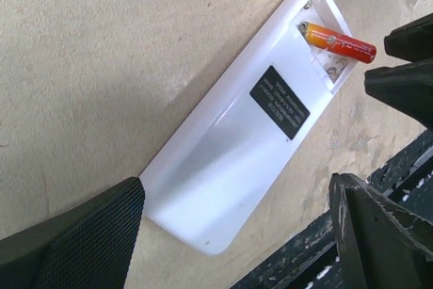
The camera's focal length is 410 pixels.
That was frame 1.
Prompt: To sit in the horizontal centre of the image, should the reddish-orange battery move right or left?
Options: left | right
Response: left

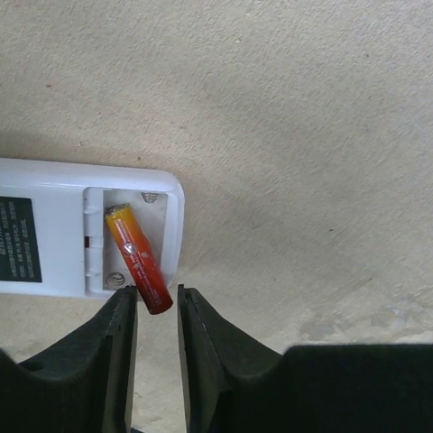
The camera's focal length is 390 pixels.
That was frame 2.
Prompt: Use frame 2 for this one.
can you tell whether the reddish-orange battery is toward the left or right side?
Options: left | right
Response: left

